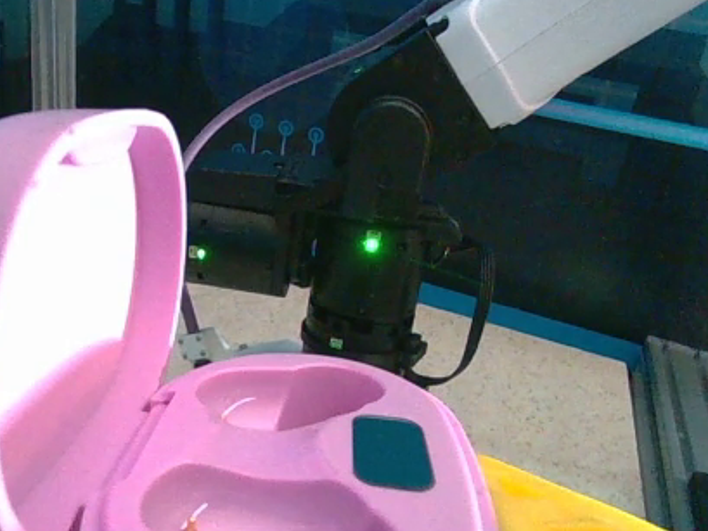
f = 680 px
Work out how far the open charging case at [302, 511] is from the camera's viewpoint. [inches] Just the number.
2.8
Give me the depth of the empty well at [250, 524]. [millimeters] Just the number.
73
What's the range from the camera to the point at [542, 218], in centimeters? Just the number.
70.6
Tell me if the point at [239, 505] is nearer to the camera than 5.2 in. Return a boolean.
True
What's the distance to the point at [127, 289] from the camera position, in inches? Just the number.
4.1
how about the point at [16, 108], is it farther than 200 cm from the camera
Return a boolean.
False
